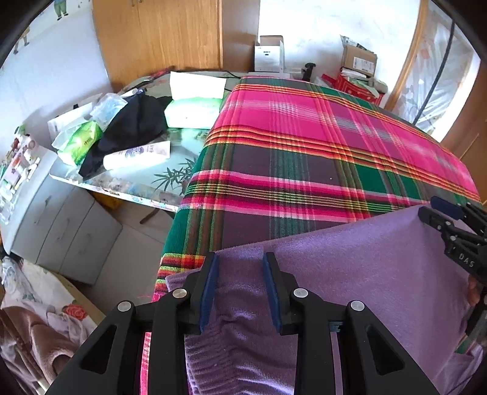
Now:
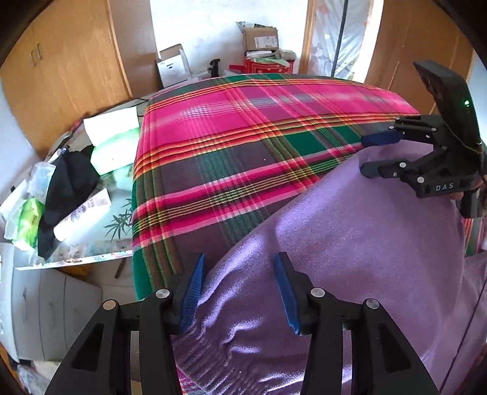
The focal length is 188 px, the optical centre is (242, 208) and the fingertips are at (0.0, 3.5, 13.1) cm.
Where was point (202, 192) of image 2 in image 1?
[265, 183]
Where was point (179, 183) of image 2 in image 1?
[247, 166]
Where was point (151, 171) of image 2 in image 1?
[225, 144]
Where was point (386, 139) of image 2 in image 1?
[443, 207]
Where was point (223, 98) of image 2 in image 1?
[312, 105]
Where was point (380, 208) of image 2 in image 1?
[409, 267]
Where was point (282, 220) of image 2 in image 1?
[323, 238]
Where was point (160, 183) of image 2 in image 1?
[230, 159]
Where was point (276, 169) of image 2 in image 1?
[337, 192]
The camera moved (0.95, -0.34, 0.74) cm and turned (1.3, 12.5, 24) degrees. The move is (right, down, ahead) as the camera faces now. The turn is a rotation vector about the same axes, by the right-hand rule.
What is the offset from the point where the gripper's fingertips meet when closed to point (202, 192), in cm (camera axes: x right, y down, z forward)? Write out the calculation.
In image 1: (265, 183)
Lens distortion: too large to triangulate
Depth ≈ 15.4 cm
Right of the camera = (x - centre x) · depth / focal length = (202 - 242) · 15.4 / 188 = -3.3 cm
Down from the camera = (y - centre y) · depth / focal length = (192 - 208) · 15.4 / 188 = -1.3 cm
From the fingertips = (right, down, depth) - fingertips = (-3.3, -1.3, 15.4) - (0.0, 3.5, 13.1) = (-3.3, -4.8, 2.3) cm
If I closed now, would that point be between the fingertips? no
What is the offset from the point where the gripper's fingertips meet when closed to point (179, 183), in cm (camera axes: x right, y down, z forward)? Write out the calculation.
In image 1: (247, 166)
Lens distortion: too large to triangulate
Depth ≈ 15.9 cm
Right of the camera ≈ -5.6 cm
Down from the camera ≈ -2.2 cm
From the fingertips = (right, down, depth) - fingertips = (-5.6, -2.2, 15.9) - (0.0, 3.5, 13.1) = (-5.6, -5.7, 2.8) cm
If I closed now, would that point be between the fingertips? no
